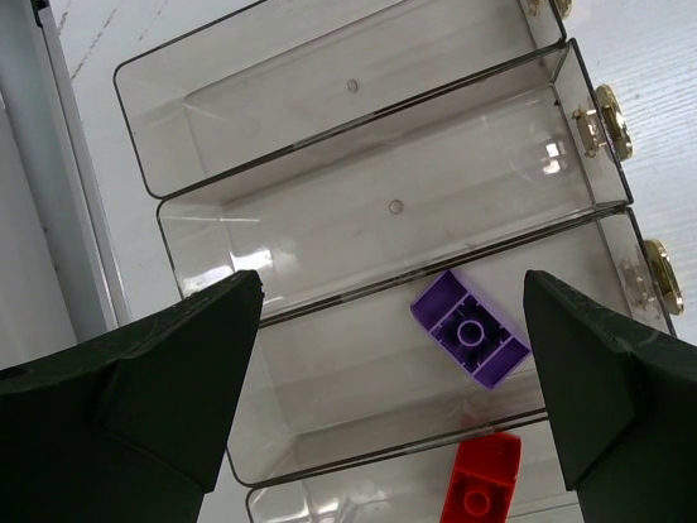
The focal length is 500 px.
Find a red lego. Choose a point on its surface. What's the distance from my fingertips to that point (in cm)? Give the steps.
Where the fingertips would meet: pixel (388, 280), depth ≈ 14.9 cm
Red lego: pixel (486, 460), depth ≈ 25.3 cm
Forward = object depth - fingertip depth = 25.3 - 14.9 = 10.4 cm
Right of the fingertips ≈ 4.7 cm
Down from the fingertips ≈ 10.4 cm
Total distance = sqrt(forward^2 + right^2 + down^2) = sqrt(10.4^2 + 4.7^2 + 10.4^2) = 15.4 cm
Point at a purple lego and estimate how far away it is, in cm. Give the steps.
Position in the image: (481, 340)
Edges: (429, 288), (510, 369)
Apparent span = sqrt((510 - 429)^2 + (369 - 288)^2) = 115 px
True span ≈ 6.0 cm
Distance from the camera = focal length * true span / apparent span = 500 * 6.0 / 115 = 26.1 cm
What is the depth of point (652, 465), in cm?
7.2
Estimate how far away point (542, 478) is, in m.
0.28
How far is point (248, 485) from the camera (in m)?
0.25
